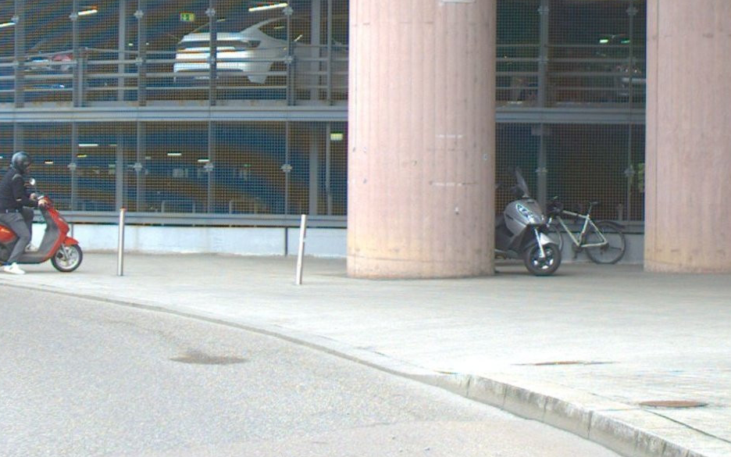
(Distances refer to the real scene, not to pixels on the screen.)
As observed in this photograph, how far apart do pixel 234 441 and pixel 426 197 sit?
2089cm

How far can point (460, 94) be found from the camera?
3556 centimetres

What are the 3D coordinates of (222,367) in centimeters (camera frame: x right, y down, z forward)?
(-114, 109, 2123)

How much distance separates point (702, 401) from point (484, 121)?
19994mm

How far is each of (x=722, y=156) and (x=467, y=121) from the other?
13.9 feet

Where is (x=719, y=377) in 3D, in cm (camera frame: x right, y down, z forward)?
(239, 100, 1820)

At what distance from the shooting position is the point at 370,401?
17.8 meters

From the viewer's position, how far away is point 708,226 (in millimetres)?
37852

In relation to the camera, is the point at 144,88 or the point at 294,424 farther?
the point at 144,88

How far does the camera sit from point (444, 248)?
35.5m

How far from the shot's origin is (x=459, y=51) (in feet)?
117

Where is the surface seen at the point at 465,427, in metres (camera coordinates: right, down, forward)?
(0.59, 1.17, 15.92)

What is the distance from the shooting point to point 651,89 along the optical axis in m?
43.8

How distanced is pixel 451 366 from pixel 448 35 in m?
15.0

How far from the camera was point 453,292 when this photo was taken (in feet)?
105

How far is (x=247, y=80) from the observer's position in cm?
4536

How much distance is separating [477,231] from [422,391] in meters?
17.0

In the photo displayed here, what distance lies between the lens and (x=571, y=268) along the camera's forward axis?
120 feet

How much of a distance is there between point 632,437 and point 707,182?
23858 millimetres
